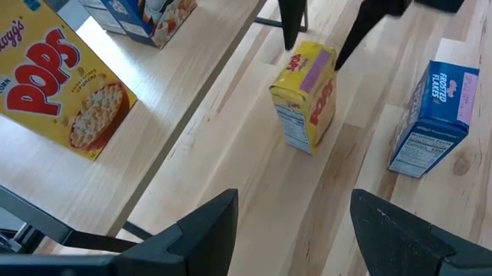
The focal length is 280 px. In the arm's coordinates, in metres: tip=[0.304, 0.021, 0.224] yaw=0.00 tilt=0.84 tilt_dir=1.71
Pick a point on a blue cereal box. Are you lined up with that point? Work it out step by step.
Blue cereal box: pixel (434, 126)
Where the gripper would land, going straight down: (314, 265)
Gap right in the image ≈ 0.113 m
Gap up in the image ≈ 0.097 m
Image right, in the arm's axes = (cos(yaw), sin(yaw)) = (cos(0.00), sin(0.00)) = (1.000, 0.000)
Image up, in the arm's axes = (-sin(yaw), cos(yaw)) = (0.000, 1.000)
Move = gap right × image right + gap up × image up = 0.113 × (1.000, 0.000) + 0.097 × (0.000, 1.000) = (0.113, 0.097) m
New position = tip + move = (0.304, 0.021) + (0.113, 0.097) = (0.417, 0.118) m
Length of the move = √(0.113² + 0.097²) = 0.149 m
Lined up (within 0.02 m)? 0.149 ≥ 0.02, so no
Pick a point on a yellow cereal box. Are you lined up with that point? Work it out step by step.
Yellow cereal box: pixel (64, 96)
Where the gripper would land, going straight down: (314, 265)
Gap right in the image ≈ -0.169 m
Gap up in the image ≈ 0.096 m
Image right, in the arm's axes = (cos(yaw), sin(yaw)) = (cos(0.00), sin(0.00)) = (1.000, 0.000)
Image up, in the arm's axes = (-sin(yaw), cos(yaw)) = (0.000, 1.000)
Move = gap right × image right + gap up × image up = -0.169 × (1.000, 0.000) + 0.096 × (0.000, 1.000) = (-0.169, 0.096) m
New position = tip + move = (0.304, 0.021) + (-0.169, 0.096) = (0.135, 0.117) m
Length of the move = √((-0.169)² + 0.096²) = 0.194 m
Lined up (within 0.02 m)? 0.194 ≥ 0.02, so no
